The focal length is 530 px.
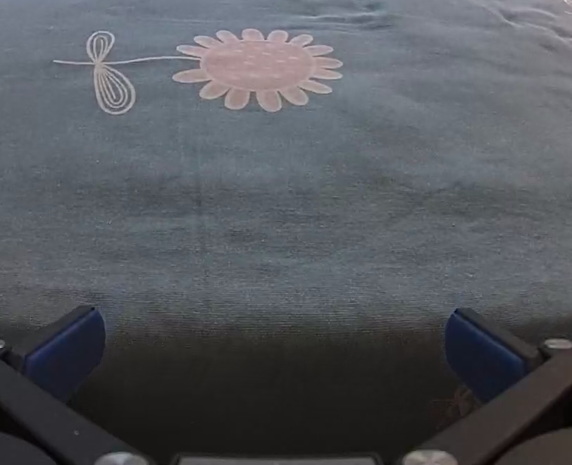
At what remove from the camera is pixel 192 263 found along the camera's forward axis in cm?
31.3

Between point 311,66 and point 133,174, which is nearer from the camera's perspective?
point 133,174

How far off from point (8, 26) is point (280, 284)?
0.436 meters

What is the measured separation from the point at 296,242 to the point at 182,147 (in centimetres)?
11.5

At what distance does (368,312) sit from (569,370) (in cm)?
21.1

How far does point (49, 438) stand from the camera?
2.68 inches

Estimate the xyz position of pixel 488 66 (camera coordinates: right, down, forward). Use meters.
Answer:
(0.197, -0.157, 0.465)

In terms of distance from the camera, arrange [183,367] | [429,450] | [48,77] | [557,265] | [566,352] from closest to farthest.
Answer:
[429,450] < [566,352] < [183,367] < [557,265] < [48,77]

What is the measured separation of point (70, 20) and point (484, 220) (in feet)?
1.489

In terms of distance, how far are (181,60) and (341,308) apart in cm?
27.8

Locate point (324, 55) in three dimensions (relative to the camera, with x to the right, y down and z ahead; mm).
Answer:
(36, -162, 463)

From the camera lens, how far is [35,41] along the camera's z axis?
466 mm

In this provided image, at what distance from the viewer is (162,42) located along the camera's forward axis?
0.469 metres

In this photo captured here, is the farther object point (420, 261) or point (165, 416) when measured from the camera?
point (420, 261)

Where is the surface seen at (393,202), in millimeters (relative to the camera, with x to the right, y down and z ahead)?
(72, -20, 349)

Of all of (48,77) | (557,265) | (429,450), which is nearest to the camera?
(429,450)

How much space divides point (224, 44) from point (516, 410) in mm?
452

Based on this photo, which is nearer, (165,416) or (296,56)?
(165,416)

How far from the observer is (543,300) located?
30.1 cm

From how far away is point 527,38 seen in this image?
509mm

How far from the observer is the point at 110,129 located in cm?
38.3

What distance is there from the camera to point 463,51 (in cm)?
48.2

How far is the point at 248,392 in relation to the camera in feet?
0.945
